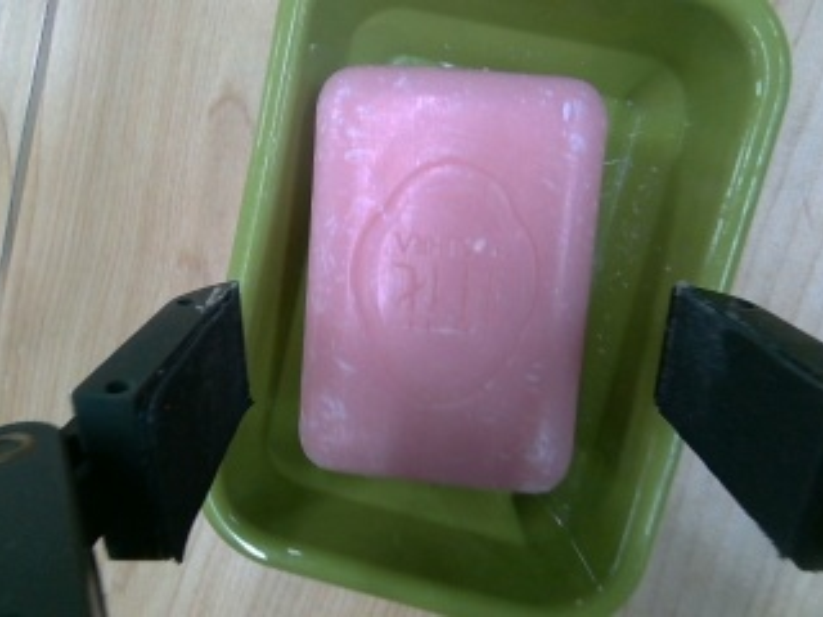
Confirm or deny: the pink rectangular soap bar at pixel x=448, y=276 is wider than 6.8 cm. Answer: No
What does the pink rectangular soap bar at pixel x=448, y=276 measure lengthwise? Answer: About 7.1 cm
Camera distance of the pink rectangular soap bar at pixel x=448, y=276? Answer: About 9.4 cm
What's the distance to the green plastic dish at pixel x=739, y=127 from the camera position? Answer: About 9.6 cm
